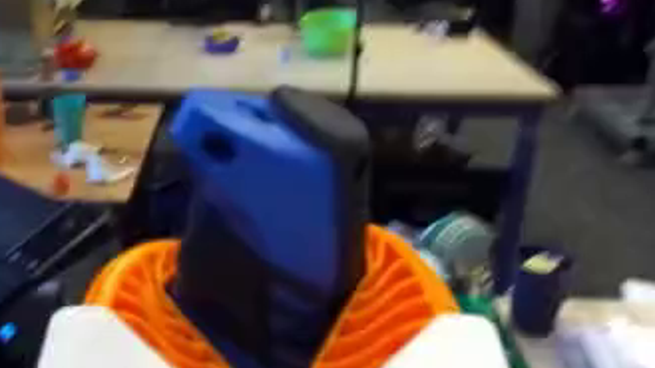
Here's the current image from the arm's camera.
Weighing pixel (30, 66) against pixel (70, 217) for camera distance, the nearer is pixel (70, 217).
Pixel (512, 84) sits 231cm from the camera.
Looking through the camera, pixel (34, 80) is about 210cm away.
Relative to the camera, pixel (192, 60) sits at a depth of 238cm.
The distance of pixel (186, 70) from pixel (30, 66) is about 47cm.
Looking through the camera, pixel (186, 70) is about 228cm away.
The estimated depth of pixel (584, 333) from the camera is 89cm.
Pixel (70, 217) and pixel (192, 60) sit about 137cm from each other.
